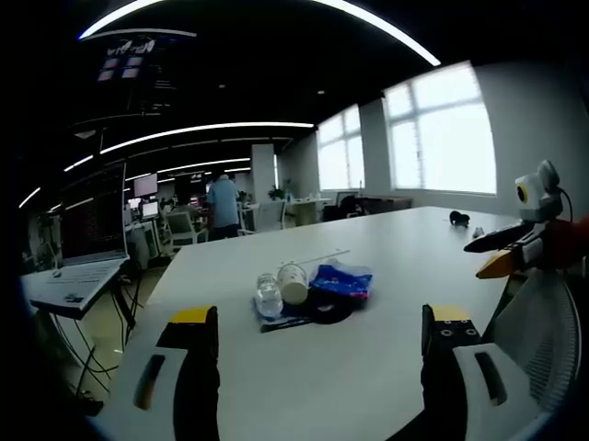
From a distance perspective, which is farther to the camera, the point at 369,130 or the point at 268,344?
the point at 369,130

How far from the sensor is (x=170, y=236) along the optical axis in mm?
2182

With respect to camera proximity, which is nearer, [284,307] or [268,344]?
[268,344]

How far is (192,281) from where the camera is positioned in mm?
535

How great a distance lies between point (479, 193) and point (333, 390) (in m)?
2.576

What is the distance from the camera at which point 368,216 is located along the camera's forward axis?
149.3cm

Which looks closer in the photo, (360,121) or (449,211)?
(449,211)

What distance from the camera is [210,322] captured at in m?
0.089

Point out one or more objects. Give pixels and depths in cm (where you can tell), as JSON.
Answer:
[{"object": "laptop", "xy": [87, 239]}, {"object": "clear bottle", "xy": [268, 296]}, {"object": "blue crinkly bag", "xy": [342, 280], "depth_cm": 43.9}, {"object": "black roll", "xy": [326, 306], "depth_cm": 39.4}, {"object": "white table", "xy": [386, 257], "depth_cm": 65.0}, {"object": "white cup", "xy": [294, 283], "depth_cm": 36.4}]

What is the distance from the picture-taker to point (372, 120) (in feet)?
9.812

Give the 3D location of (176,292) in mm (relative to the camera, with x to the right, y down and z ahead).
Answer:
(-412, 198, 452)

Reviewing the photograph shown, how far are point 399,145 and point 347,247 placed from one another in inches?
104.17

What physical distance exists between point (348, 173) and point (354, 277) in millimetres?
3834

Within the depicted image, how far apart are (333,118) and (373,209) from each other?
2.528 meters

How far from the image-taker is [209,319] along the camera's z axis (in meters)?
0.091

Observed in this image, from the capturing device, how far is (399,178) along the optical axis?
2841 mm

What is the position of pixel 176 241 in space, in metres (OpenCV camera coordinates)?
(-1.956, 0.209, 2.264)

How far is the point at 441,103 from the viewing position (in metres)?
1.833
